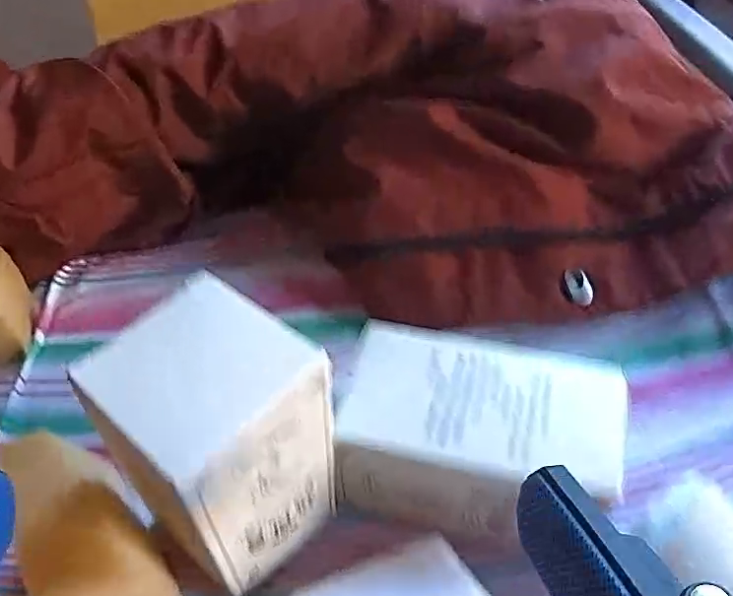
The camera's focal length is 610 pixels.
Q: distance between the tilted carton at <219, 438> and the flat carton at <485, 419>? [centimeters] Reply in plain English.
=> Straight line: 9.1 centimeters.
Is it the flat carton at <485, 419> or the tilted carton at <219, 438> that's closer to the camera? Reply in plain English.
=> The tilted carton is closer to the camera.
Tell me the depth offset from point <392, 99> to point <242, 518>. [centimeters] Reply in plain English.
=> Roughly -13.7 centimeters.
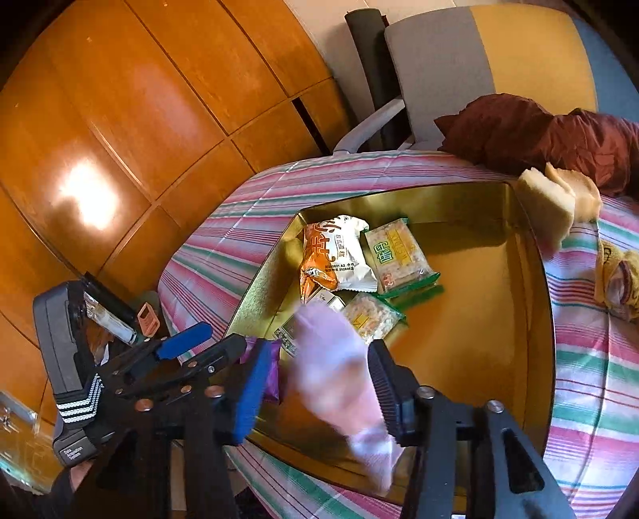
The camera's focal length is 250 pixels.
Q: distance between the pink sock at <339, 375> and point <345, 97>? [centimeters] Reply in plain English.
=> Straight line: 150.6 centimeters.
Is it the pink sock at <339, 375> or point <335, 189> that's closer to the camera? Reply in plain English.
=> The pink sock at <339, 375> is closer to the camera.
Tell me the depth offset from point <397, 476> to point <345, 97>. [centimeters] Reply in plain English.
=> Roughly 100.9 centimeters.
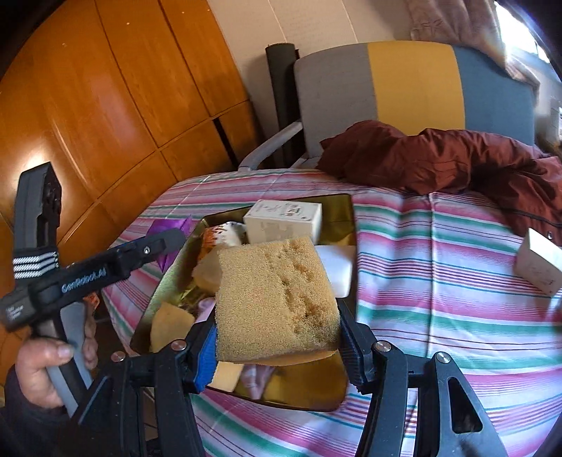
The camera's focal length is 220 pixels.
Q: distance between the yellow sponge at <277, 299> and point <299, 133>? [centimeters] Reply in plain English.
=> Straight line: 110.7 centimeters.
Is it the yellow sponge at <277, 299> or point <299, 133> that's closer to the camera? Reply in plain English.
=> The yellow sponge at <277, 299> is closer to the camera.
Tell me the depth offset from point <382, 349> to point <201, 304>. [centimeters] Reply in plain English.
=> Roughly 16.1 centimeters.
